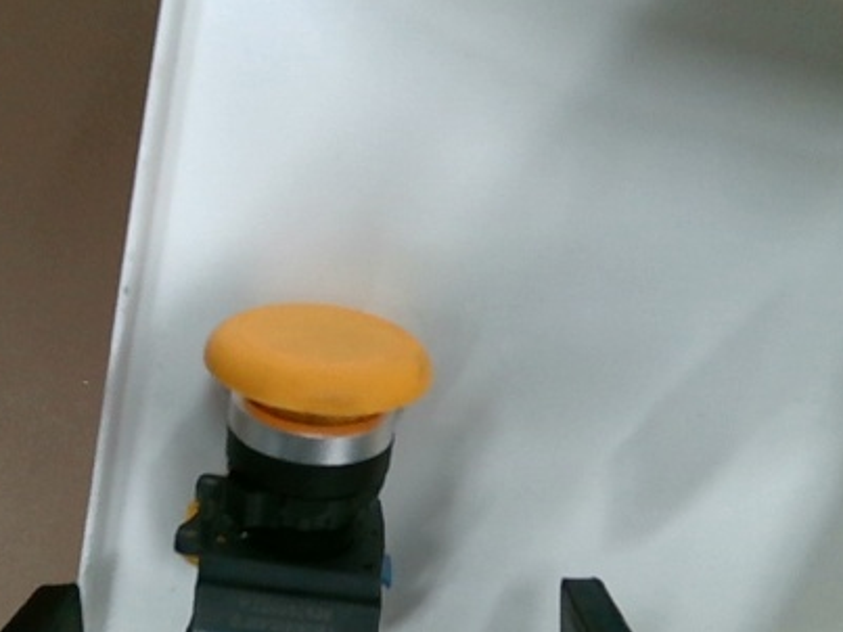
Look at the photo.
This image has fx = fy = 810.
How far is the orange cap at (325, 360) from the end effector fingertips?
approx. 2.4 in

